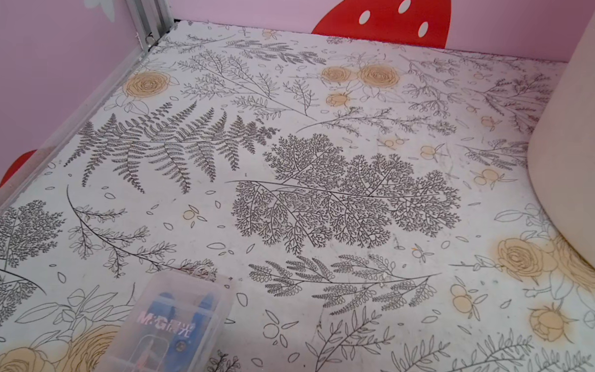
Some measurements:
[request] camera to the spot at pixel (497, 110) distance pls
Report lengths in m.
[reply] Maybe 0.29 m.
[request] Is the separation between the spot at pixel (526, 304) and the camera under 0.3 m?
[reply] Yep
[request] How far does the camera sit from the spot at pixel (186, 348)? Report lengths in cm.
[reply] Looks like 15 cm.
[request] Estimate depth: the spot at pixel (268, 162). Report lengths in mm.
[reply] 252 mm, roughly.
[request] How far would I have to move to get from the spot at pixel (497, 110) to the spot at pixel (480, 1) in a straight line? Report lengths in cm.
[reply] It comes to 14 cm.
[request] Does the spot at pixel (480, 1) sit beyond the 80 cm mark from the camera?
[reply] Nope
